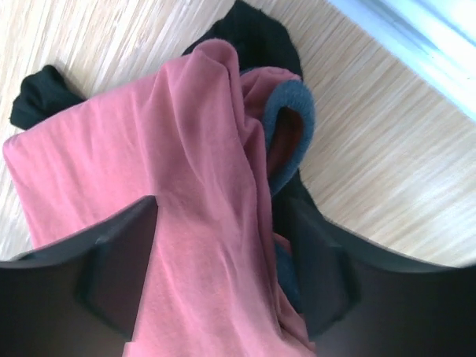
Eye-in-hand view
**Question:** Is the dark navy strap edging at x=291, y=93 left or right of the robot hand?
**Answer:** Right

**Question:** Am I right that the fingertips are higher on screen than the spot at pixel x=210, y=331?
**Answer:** Yes

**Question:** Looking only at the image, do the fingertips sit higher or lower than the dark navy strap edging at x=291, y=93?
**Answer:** Lower

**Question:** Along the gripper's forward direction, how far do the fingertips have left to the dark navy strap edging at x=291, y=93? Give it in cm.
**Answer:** 2.7 centimetres

